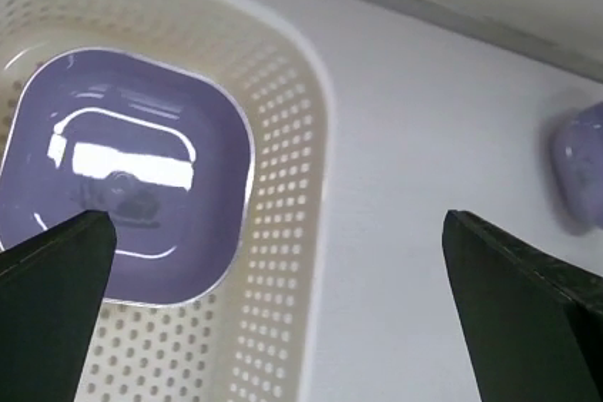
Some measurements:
**Question:** Give the distance from the end effector fingertips to the cream-white basket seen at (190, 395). Tell me briefly.
**Answer:** Roughly 0.294 meters.

